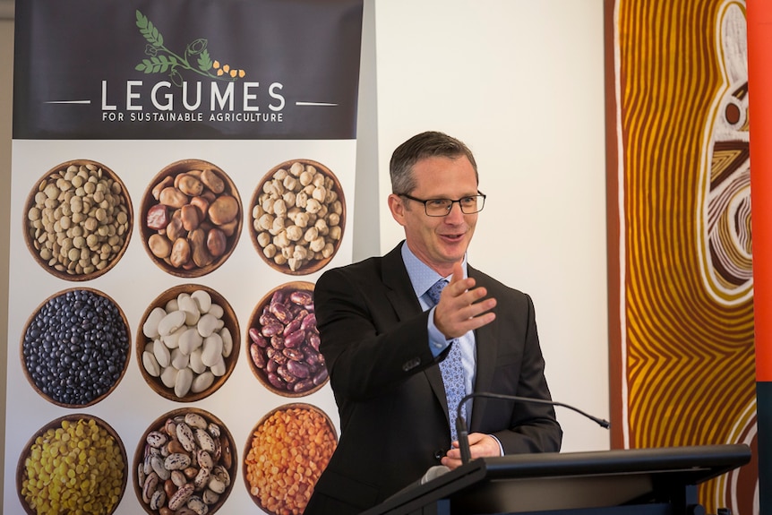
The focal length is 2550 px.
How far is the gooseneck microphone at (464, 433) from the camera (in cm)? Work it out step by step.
Opposite edges: (460, 459), (610, 423)
True size parallel to the image plane ≈ 28.1 cm
Size in the image = √((610 - 460)² + (459 - 423)²) = 154 px
Depth = focal length · true size / size in the image = 2550 · 28.1 / 154 = 465.3 cm
